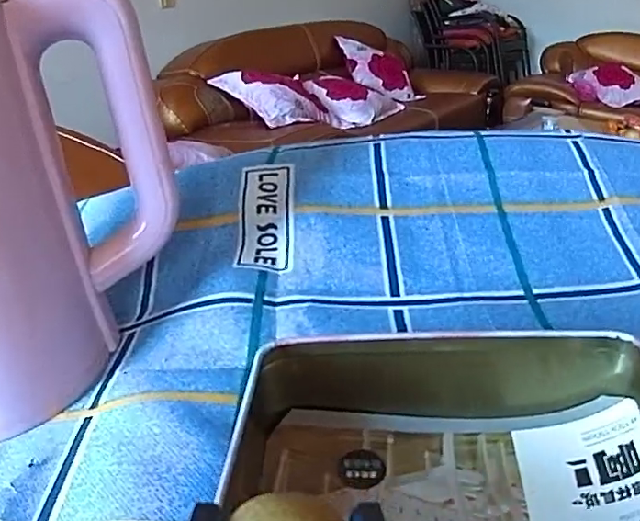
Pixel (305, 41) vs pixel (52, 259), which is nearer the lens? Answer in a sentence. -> Pixel (52, 259) is the nearer one.
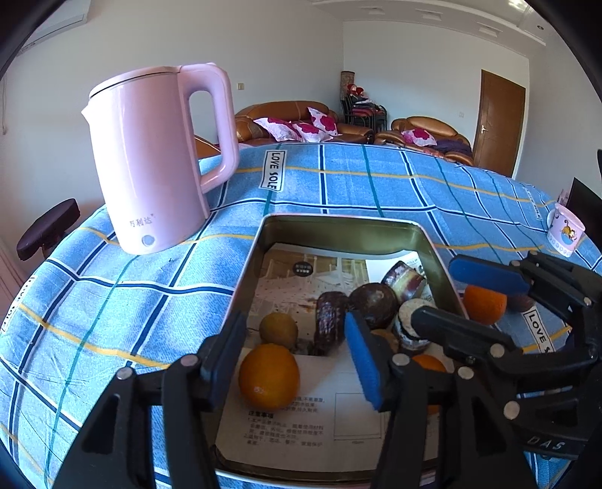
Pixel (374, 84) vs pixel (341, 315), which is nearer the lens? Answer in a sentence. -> Pixel (341, 315) is the nearer one.
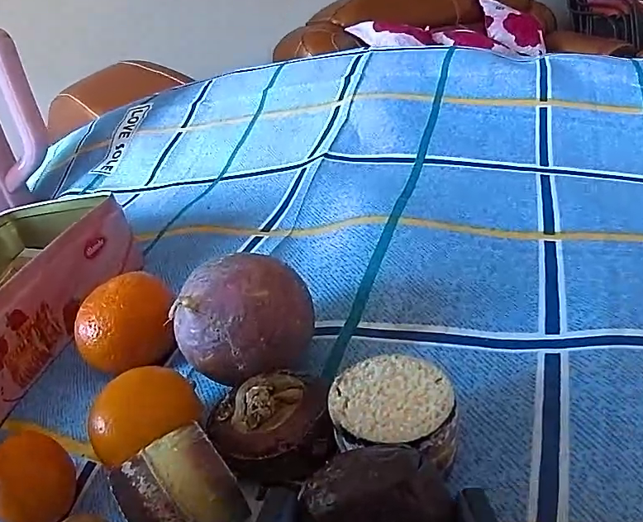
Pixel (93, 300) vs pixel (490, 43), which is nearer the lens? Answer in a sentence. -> Pixel (93, 300) is the nearer one.
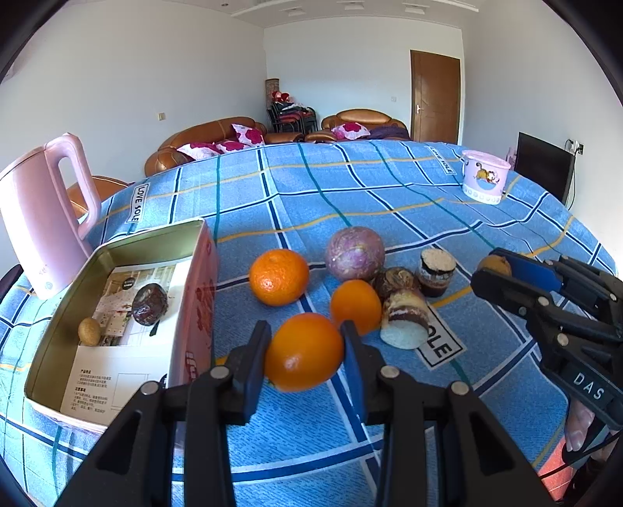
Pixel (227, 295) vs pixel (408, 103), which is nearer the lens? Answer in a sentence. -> Pixel (227, 295) is the nearer one.
